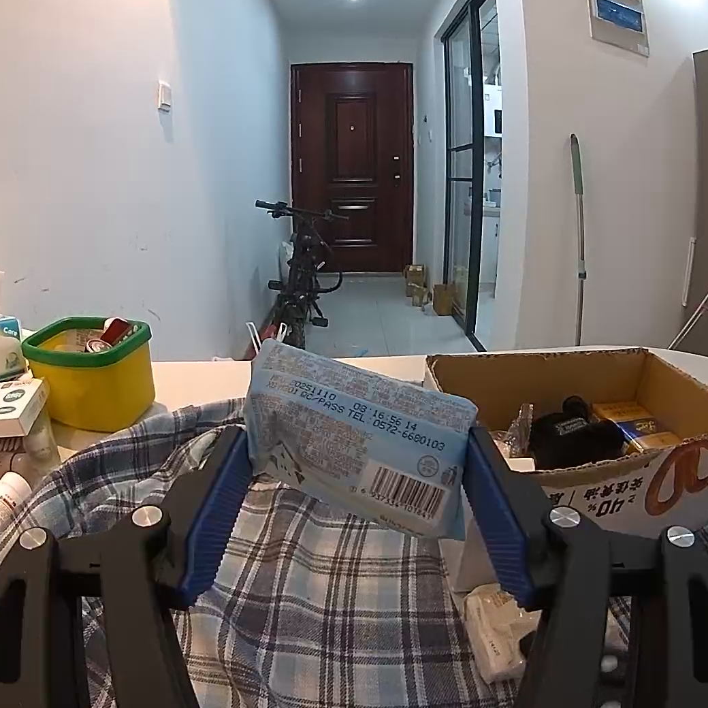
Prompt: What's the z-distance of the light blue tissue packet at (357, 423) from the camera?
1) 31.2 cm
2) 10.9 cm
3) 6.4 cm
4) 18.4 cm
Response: 2

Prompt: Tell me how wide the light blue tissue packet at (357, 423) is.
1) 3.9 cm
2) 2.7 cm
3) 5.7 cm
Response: 1

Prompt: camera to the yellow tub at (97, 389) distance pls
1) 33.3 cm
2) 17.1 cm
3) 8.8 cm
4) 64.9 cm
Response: 1

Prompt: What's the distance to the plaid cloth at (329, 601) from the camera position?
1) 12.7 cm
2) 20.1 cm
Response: 2

